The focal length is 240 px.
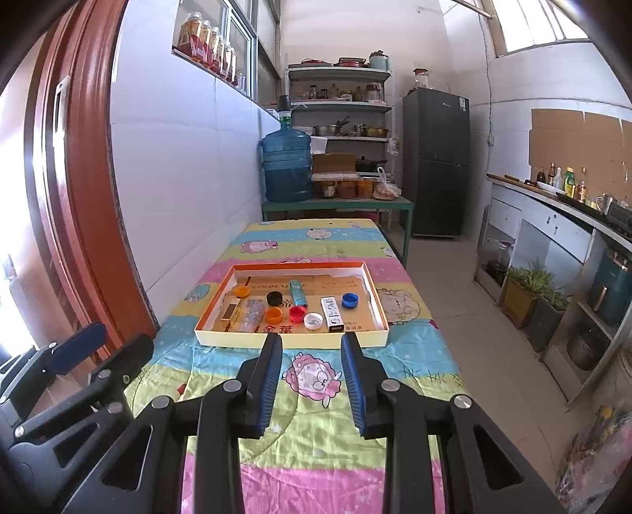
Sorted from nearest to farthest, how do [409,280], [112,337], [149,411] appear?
[149,411] → [112,337] → [409,280]

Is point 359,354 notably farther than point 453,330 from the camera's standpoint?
No

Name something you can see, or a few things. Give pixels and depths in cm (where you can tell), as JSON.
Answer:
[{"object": "teal lighter", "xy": [298, 291], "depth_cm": 46.3}, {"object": "shallow cardboard tray", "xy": [236, 337], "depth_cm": 34.6}, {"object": "counter", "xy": [553, 214]}, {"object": "white lighter", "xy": [332, 314], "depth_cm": 40.7}]

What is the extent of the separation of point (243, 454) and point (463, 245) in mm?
2493

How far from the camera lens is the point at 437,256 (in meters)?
1.88

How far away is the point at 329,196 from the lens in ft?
4.20

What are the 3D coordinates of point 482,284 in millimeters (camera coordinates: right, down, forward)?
(1174, 56, 1385)

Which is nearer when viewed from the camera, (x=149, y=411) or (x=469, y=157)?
(x=149, y=411)

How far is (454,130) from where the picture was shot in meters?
1.66

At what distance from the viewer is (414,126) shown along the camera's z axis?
69.76 inches

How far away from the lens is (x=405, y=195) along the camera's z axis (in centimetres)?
224.8

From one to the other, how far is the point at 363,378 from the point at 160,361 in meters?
0.37

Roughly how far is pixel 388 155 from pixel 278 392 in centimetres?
238.9

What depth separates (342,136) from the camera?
198.5 cm

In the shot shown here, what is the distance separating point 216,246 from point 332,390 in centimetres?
55.4

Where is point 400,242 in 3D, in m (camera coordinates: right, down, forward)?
(0.802, -0.315, 2.120)

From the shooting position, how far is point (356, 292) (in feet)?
1.59

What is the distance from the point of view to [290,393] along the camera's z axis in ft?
0.94
